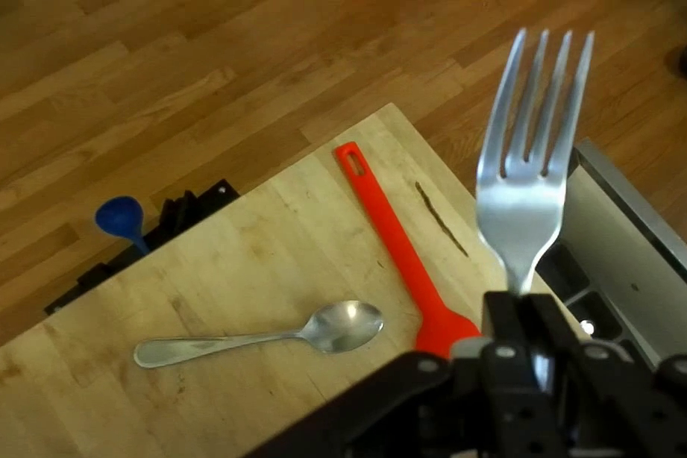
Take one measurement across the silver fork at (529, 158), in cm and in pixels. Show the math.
Physical size: about 2.8 cm
Endpoints: (481, 150), (568, 166)
Apparent size = sqrt((568 - 481)^2 + (166 - 150)^2) = 88 px
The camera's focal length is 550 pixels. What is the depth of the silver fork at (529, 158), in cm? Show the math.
Depth = focal length * physical size / apparent size = 550 * 2.8 / 88 = 17.5 cm
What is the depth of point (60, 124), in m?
1.435
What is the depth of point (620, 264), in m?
0.614
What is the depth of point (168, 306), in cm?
44.2
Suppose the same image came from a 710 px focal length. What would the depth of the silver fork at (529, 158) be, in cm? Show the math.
Depth = focal length * physical size / apparent size = 710 * 2.8 / 88 = 22.6 cm
